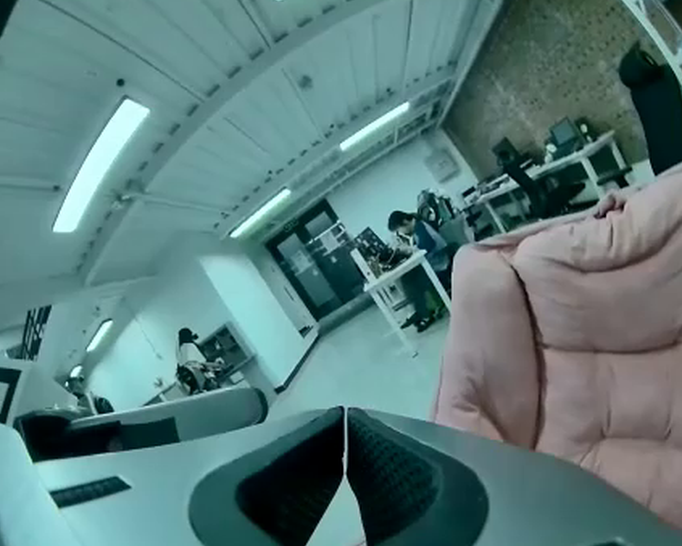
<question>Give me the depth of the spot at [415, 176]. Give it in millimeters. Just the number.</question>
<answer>4684</answer>
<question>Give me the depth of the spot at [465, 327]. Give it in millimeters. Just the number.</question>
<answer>416</answer>
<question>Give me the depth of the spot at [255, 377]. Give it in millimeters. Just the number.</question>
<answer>3183</answer>
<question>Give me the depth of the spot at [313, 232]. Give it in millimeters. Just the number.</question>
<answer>5035</answer>
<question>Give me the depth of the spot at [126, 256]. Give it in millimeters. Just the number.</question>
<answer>2857</answer>
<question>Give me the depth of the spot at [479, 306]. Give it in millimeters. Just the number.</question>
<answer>413</answer>
